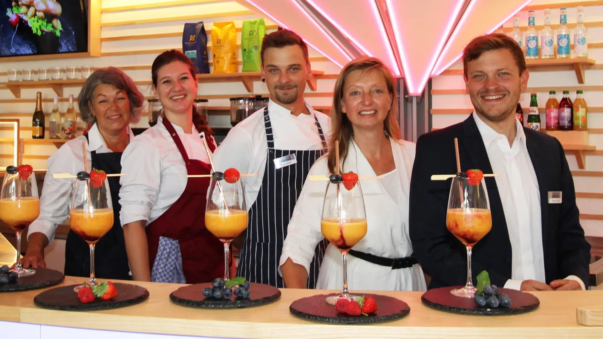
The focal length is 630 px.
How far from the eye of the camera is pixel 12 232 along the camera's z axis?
5395mm

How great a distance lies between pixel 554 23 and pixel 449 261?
2.96 metres

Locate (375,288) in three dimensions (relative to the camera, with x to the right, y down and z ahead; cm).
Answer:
(28, 45, 237)

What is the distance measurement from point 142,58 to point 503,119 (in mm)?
4659

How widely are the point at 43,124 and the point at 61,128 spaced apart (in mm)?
329

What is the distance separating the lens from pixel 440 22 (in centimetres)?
146

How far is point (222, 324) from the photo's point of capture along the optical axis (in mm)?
1523

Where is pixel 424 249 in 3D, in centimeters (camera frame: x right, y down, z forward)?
(43, 28, 217)

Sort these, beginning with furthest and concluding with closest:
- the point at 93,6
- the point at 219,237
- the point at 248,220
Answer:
the point at 93,6
the point at 248,220
the point at 219,237

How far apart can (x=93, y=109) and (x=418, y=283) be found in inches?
75.6

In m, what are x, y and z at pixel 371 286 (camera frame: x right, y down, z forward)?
(0.27, 0.45, 2.38)

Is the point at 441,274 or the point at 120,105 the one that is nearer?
the point at 441,274

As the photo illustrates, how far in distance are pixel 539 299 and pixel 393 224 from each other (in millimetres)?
749

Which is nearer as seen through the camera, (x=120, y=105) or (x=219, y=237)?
(x=219, y=237)

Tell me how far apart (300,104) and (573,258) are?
137 cm

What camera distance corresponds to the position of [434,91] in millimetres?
4844

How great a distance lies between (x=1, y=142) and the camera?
702 centimetres

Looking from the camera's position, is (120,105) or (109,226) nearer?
(109,226)

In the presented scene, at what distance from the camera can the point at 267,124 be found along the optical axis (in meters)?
2.90

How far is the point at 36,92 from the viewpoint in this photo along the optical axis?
6.80m

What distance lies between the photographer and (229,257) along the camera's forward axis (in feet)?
9.70

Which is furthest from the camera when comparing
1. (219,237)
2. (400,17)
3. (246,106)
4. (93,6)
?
(93,6)

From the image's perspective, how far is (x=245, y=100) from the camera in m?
4.93
